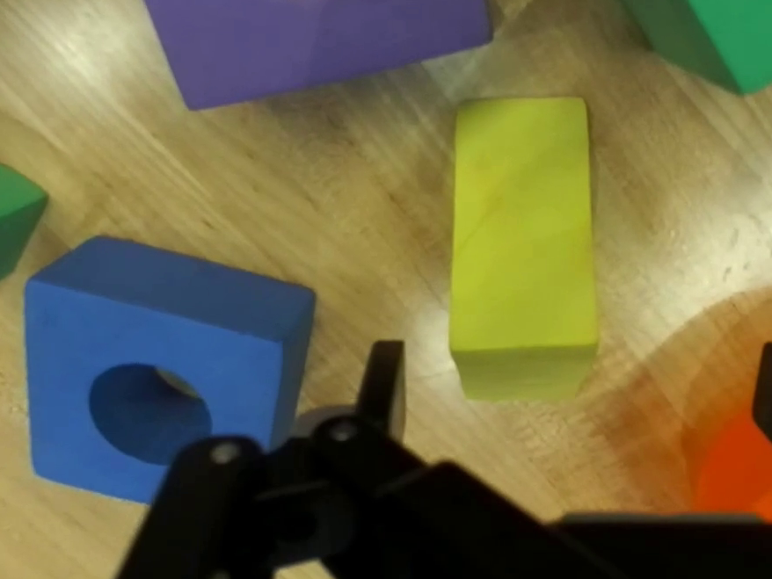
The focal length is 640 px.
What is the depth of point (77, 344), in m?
0.191
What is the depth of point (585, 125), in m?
0.179
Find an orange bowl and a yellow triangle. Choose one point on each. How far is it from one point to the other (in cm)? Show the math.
Orange bowl: pixel (753, 469), depth ≈ 19.3 cm
Yellow triangle: pixel (523, 232), depth ≈ 17.0 cm
Offset in the image plane ≈ 9.9 cm
Depth offset = 19.3 − 17.0 = 2.3 cm
Distance = √(offset in the image plane² + depth offset²) = √(9.9² + 2.3²) = 10.2 cm
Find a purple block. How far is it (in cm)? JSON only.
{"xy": [313, 38], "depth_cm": 14.8}
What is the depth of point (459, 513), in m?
0.086
